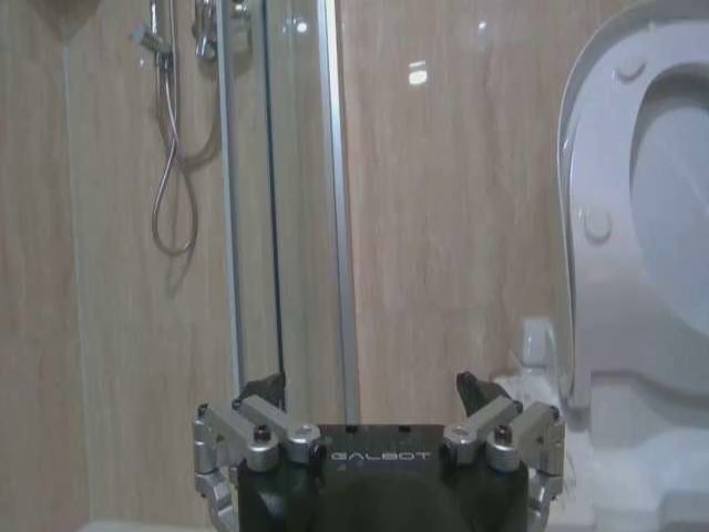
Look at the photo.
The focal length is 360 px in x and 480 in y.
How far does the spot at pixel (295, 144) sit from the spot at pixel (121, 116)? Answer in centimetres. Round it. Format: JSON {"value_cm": 74}
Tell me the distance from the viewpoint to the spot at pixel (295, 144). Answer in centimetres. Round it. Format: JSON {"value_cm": 68}
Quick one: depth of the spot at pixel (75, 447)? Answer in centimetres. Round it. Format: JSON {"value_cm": 106}
